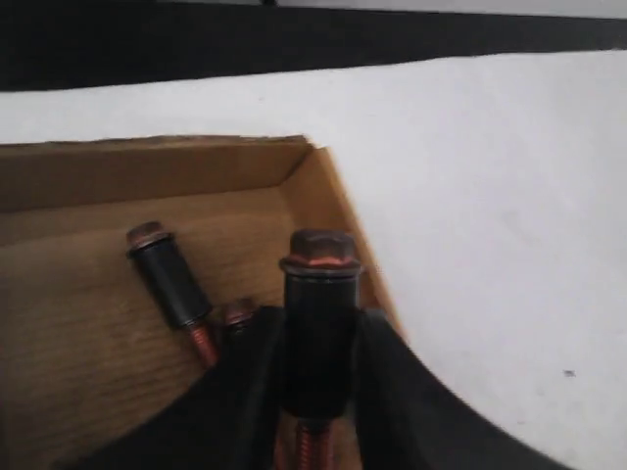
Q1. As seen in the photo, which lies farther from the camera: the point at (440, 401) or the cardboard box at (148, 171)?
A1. cardboard box at (148, 171)

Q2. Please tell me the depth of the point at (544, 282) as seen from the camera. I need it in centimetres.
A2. 29.8

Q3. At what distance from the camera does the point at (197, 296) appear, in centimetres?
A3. 19.3

